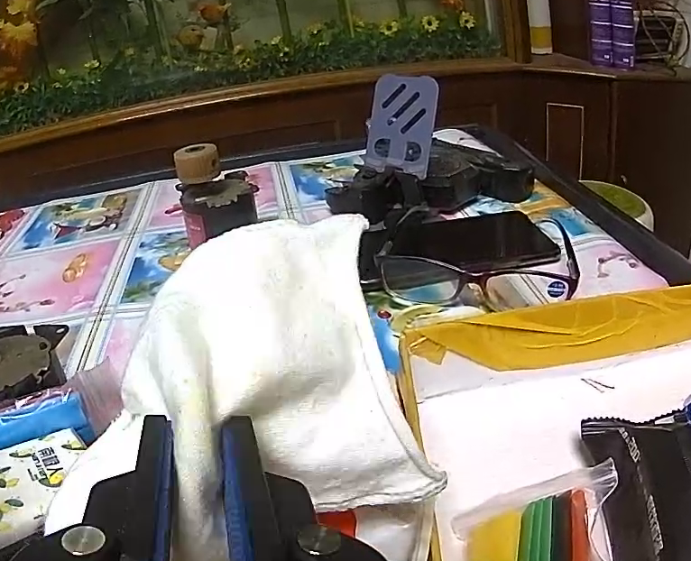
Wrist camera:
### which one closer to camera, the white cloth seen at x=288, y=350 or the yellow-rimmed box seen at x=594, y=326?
The white cloth.

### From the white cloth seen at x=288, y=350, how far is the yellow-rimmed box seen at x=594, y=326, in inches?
8.3 inches.

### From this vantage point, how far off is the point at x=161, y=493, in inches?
3.4 inches.

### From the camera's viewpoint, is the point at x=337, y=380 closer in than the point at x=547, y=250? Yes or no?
Yes.

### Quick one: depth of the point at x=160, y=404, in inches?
4.5 inches.

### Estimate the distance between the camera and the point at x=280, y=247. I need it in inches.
5.9 inches.

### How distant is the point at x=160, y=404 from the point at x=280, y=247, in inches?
2.2 inches.

